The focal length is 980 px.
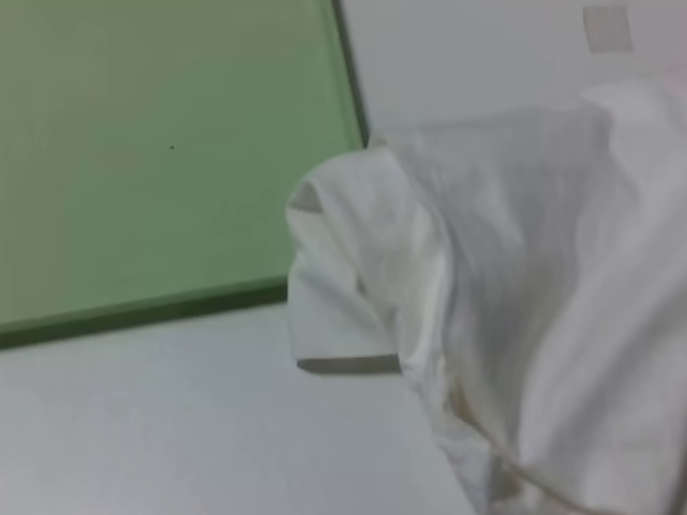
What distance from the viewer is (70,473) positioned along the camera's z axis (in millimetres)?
297

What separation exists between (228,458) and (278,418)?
0.020m

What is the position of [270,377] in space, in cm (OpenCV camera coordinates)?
(-2.3, 3.8, 31.2)

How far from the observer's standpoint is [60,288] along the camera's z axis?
1.064ft

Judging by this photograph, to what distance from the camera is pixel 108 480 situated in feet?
0.970

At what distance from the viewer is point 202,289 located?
1.052 ft

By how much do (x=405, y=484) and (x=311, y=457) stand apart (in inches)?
1.16

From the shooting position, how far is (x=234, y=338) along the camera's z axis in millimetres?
320

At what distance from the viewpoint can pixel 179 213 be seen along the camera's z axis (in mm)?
336

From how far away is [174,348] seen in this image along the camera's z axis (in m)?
0.320

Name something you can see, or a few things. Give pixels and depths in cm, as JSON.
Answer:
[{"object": "tray", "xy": [70, 114], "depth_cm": 35.6}]

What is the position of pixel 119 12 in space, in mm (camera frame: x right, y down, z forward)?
(-86, -93, 380)

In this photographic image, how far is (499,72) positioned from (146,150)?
0.424ft

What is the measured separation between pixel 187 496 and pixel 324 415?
0.048 metres

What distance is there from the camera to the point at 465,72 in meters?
0.362
